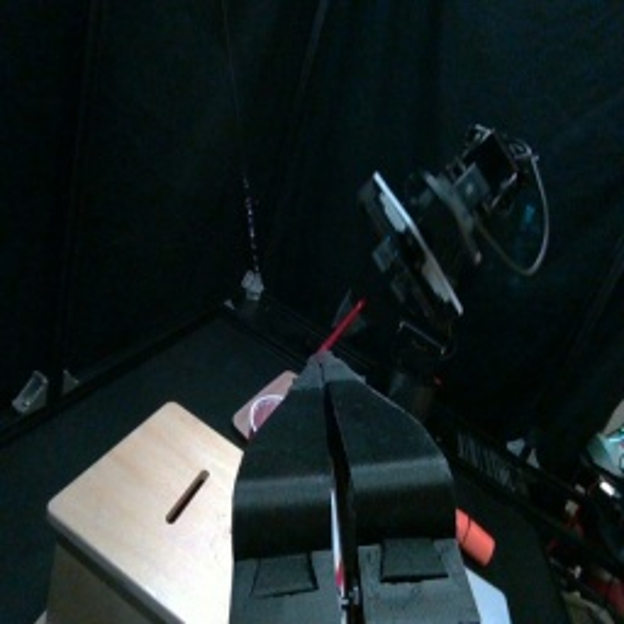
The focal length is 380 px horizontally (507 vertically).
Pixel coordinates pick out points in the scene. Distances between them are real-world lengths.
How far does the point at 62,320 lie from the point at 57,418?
9.4 cm

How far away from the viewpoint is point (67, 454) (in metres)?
0.433

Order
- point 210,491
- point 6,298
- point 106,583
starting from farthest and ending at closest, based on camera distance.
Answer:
point 6,298
point 210,491
point 106,583

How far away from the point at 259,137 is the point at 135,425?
1.620 feet

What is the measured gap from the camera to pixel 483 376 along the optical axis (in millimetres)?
888

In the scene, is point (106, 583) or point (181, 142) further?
point (181, 142)

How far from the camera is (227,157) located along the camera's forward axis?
0.693 meters

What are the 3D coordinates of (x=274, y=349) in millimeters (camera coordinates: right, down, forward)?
(-79, 49, 783)

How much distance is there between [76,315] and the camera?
47.3cm

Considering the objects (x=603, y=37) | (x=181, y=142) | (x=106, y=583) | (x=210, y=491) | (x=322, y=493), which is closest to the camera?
(x=322, y=493)

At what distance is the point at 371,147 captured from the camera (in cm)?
85.3

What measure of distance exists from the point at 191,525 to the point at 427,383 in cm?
56.9

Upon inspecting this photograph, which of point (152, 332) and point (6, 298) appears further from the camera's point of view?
point (152, 332)

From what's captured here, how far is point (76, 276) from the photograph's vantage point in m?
0.454

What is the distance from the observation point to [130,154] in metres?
0.480

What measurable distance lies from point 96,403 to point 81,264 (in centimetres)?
14.3

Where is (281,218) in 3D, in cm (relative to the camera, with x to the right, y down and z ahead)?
(-7.8, -18.9, 94.6)

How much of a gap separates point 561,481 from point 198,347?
0.832 meters

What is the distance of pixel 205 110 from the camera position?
59.6 cm

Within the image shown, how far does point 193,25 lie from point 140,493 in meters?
0.467

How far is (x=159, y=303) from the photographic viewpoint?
629mm

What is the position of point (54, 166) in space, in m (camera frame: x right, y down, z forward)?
(-0.271, -0.119, 0.390)

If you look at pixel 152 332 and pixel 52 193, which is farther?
pixel 152 332
